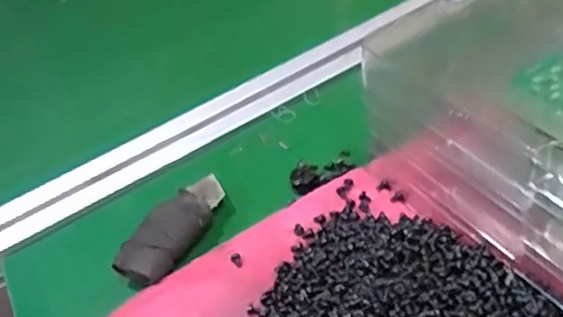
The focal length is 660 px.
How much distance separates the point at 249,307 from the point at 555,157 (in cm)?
14.6

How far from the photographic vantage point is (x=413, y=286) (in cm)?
27.4

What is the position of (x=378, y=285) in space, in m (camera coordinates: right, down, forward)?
(0.040, 0.053, 0.275)

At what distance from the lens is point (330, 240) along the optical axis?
0.315 meters

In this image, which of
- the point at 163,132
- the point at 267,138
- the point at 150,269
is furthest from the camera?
the point at 163,132

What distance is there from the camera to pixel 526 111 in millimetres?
295

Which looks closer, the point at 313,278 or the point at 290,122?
the point at 313,278

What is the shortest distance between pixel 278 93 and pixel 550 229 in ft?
0.736

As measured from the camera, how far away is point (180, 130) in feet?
1.440

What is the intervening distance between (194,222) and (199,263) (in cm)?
2.2

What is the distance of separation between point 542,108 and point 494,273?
2.96 inches

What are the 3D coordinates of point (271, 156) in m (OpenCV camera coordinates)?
(-0.006, -0.001, 0.393)

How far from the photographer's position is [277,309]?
297 millimetres

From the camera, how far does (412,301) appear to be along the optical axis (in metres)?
0.269

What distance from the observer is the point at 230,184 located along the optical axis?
0.395 m

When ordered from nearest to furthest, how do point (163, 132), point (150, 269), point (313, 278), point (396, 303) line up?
point (396, 303) → point (313, 278) → point (150, 269) → point (163, 132)

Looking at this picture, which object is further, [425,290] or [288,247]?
[288,247]

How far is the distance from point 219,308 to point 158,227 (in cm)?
5.8

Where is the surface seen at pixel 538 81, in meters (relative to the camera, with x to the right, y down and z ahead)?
(0.116, -0.035, 0.299)

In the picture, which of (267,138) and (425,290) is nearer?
(425,290)

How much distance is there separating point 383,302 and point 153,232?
0.129 m

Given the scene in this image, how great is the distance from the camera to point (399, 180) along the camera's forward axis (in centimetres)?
34.5

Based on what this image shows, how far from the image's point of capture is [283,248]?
1.058 ft
